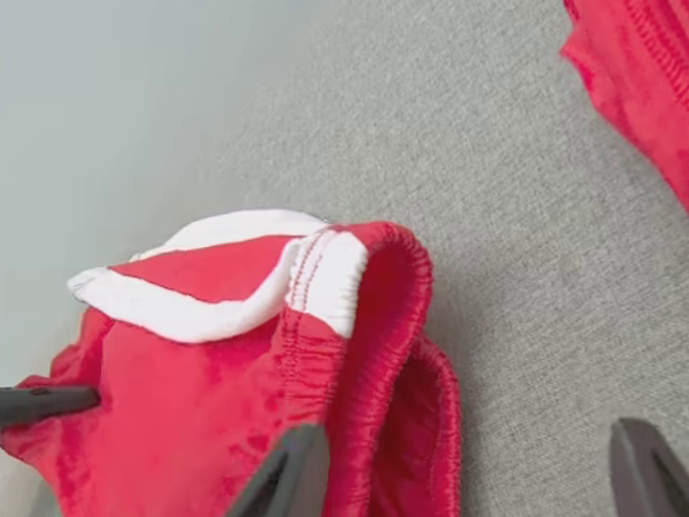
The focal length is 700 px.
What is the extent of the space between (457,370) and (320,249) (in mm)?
53

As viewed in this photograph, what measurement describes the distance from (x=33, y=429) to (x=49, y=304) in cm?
61.0

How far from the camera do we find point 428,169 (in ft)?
0.791

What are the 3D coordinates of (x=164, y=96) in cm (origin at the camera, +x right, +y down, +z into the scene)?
(-17.0, -15.4, 72.7)

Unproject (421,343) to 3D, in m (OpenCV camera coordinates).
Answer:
(0.020, 0.022, 0.181)

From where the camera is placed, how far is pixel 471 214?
0.213 metres

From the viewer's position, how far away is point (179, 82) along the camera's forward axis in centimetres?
71.6

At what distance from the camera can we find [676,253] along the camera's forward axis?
15.3 centimetres

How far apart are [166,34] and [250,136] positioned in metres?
0.328

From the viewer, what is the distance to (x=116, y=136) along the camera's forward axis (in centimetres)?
75.9

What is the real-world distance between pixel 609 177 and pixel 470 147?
6.0 cm

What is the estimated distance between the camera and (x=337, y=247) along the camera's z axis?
0.175 metres

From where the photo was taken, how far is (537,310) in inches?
7.06

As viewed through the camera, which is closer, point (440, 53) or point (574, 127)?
point (574, 127)

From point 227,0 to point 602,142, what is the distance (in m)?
0.543

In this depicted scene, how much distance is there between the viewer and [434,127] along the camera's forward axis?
248 millimetres

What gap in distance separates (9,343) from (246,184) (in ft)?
2.359

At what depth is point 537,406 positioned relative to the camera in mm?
169

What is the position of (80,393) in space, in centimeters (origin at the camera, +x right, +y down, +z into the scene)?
(-11.7, 6.1, 33.1)
